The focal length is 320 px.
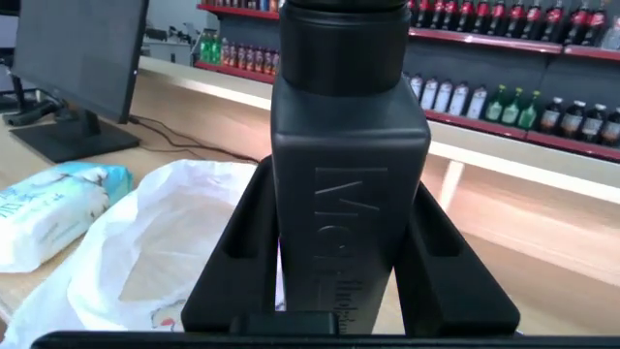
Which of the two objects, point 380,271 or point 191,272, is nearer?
point 380,271

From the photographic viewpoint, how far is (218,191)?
1.576 feet

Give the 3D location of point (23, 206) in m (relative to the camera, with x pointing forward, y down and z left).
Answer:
(0.357, 0.034, 0.319)

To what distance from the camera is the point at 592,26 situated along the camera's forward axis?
145.3 centimetres

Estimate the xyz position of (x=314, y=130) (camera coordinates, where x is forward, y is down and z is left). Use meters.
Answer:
(0.069, -0.010, -0.001)

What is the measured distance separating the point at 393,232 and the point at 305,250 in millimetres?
25

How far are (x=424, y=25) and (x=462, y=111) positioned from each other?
0.52 metres

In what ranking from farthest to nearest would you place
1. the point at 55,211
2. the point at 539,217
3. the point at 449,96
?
1. the point at 449,96
2. the point at 539,217
3. the point at 55,211

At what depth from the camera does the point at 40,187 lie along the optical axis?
38.7cm

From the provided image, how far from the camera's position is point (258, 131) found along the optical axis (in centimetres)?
72.6

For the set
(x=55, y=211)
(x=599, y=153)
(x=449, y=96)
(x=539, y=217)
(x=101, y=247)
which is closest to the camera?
(x=101, y=247)

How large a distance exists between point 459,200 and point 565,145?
1405mm

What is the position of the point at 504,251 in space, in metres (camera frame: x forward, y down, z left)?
(0.519, 0.125, -0.322)

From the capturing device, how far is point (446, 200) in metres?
0.54

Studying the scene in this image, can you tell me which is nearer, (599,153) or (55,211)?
(55,211)

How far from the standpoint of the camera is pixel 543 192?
0.48 m

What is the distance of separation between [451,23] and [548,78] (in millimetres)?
569

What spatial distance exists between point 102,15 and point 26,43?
34.8cm

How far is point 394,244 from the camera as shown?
0.09 meters

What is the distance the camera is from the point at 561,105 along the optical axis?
63.52 inches

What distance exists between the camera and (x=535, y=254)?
51.6 centimetres

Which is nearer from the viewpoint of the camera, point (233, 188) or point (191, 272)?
point (191, 272)
